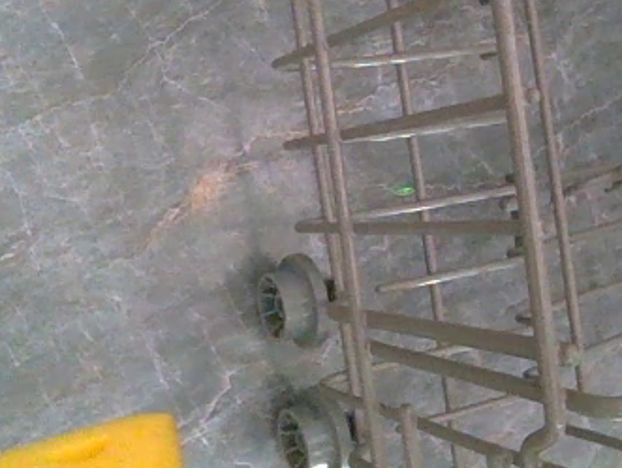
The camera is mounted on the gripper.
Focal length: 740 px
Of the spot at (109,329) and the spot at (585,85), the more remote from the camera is the spot at (585,85).
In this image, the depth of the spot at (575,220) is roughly 38 centimeters.
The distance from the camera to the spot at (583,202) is 39 centimeters.
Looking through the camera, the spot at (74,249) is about 27 centimeters away.
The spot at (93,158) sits 27 centimeters from the camera.
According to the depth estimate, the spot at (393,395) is 33 centimeters from the camera.
